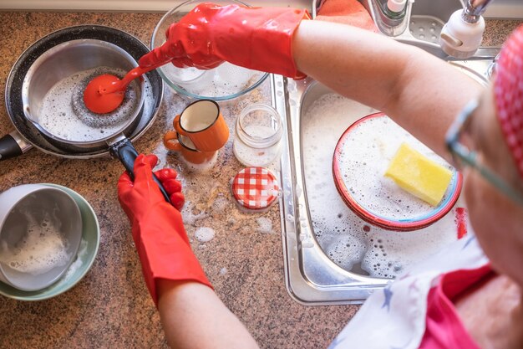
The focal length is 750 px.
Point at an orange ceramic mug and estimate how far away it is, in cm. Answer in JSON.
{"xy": [203, 125], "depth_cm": 115.8}
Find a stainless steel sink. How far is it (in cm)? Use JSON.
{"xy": [304, 198], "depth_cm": 118.8}
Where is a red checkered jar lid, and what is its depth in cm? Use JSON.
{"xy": [255, 188], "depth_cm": 116.2}
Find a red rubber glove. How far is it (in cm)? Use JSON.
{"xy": [158, 226], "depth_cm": 105.5}
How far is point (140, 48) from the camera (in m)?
1.230
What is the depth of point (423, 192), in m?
1.218
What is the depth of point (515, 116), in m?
0.691
